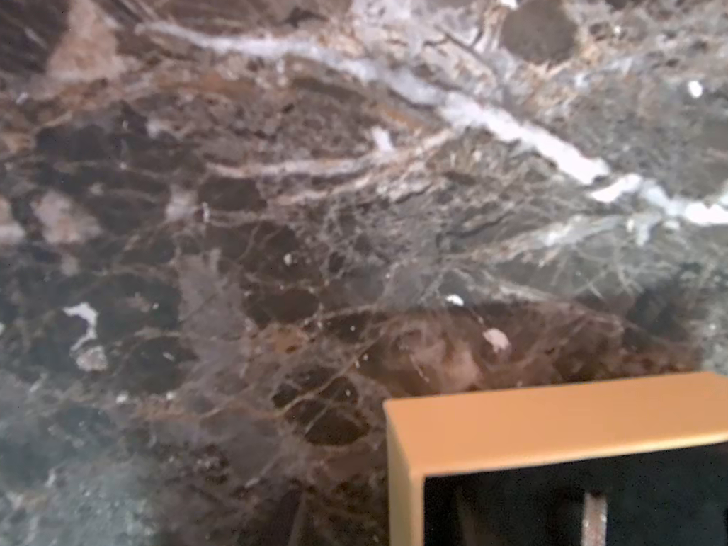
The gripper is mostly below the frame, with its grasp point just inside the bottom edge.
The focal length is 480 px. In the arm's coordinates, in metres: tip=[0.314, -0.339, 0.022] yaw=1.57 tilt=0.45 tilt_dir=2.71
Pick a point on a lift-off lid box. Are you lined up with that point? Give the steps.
Lift-off lid box: at (589, 420)
Where the gripper would land: (375, 513)
Offset right in the image ~ 0.039 m
Offset up in the image ~ 0.020 m
Image right, in the arm's axes = (cos(yaw), sin(yaw)) = (cos(1.57), sin(1.57)) = (0.001, 1.000)
Image up, in the arm's axes = (-sin(yaw), cos(yaw)) = (-1.000, 0.001)
Move = offset right * image right + offset up * image up = 0.039 * (0.001, 1.000) + 0.020 * (-1.000, 0.001) = (-0.020, 0.039) m
Target = tip + move = (0.314, -0.339) + (-0.020, 0.039) = (0.294, -0.300) m
Distance to move = sqrt((-0.020)**2 + 0.039**2) = 0.044 m
Lined up (within 0.02 m)? 0.044 >= 0.02, so no
